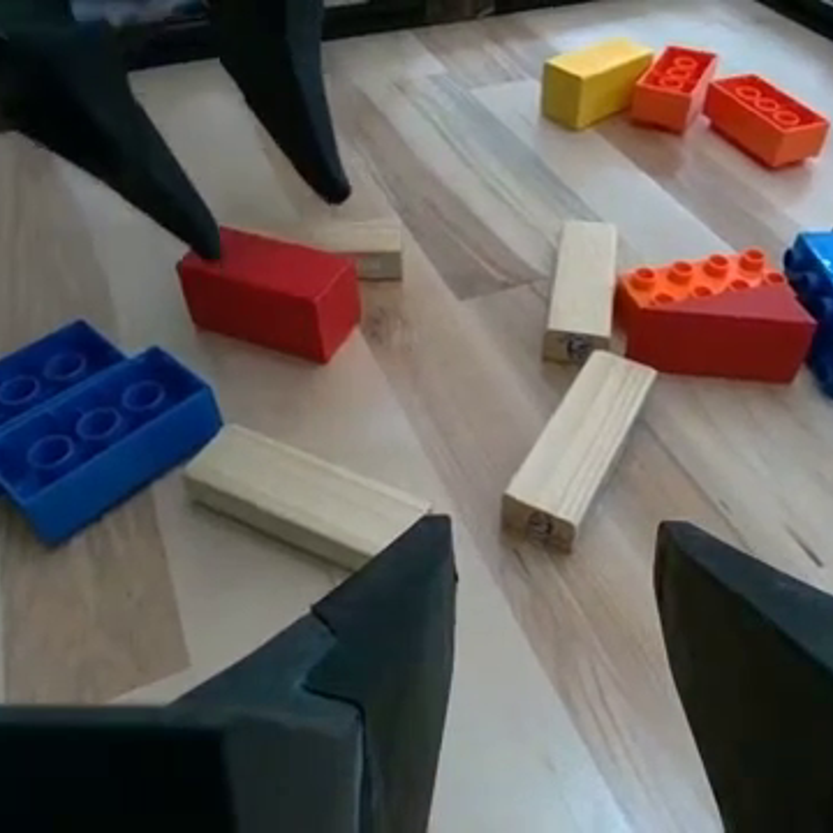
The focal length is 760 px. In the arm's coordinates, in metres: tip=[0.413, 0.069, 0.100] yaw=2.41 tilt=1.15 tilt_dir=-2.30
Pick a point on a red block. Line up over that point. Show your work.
Red block: pixel (276, 297)
Where the gripper would land: (540, 795)
Gap right in the picture ≈ -0.089 m
Gap up in the picture ≈ 0.156 m
Picture right, in the arm's axes = (cos(yaw), sin(yaw)) = (cos(2.41), sin(2.41)) = (-0.744, 0.668)
Picture up, in the arm's axes = (-sin(yaw), cos(yaw)) = (-0.668, -0.744)
Move = gap right · picture right + gap up · picture up = -0.089 · (-0.744, 0.668) + 0.156 · (-0.668, -0.744) = (-0.038, -0.176) m
Target = tip + move = (0.413, 0.069) + (-0.038, -0.176) = (0.375, -0.107) m
Length of the move = √((-0.038)² + (-0.176)²) = 0.180 m
Lined up before the move (within 0.02 m)? 0.180 ≥ 0.02, so no
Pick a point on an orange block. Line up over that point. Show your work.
Orange block: pixel (769, 126)
Where the gripper would land: (540, 795)
Gap right in the picture ≈ 0.131 m
Gap up in the picture ≈ 0.318 m
Picture right, in the arm's axes = (cos(yaw), sin(yaw)) = (cos(2.41), sin(2.41)) = (-0.744, 0.668)
Picture up, in the arm's axes = (-sin(yaw), cos(yaw)) = (-0.668, -0.744)
Move = gap right · picture right + gap up · picture up = 0.131 · (-0.744, 0.668) + 0.318 · (-0.668, -0.744) = (-0.310, -0.149) m
Target = tip + move = (0.413, 0.069) + (-0.310, -0.149) = (0.103, -0.080) m
Length of the move = √((-0.310)² + (-0.149)²) = 0.344 m
Lined up before the move (within 0.02 m)? 0.344 ≥ 0.02, so no
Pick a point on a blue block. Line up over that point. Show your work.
Blue block: pixel (86, 452)
Where the gripper would land: (540, 795)
Gap right in the picture ≈ -0.139 m
Gap up in the picture ≈ 0.093 m
Picture right, in the arm's axes = (cos(yaw), sin(yaw)) = (cos(2.41), sin(2.41)) = (-0.744, 0.668)
Picture up, in the arm's axes = (-sin(yaw), cos(yaw)) = (-0.668, -0.744)
Move = gap right · picture right + gap up · picture up = -0.139 · (-0.744, 0.668) + 0.093 · (-0.668, -0.744) = (0.041, -0.162) m
Target = tip + move = (0.413, 0.069) + (0.041, -0.162) = (0.454, -0.093) m
Length of the move = √(0.041² + (-0.162)²) = 0.167 m
Lined up before the move (within 0.02 m)? 0.167 ≥ 0.02, so no
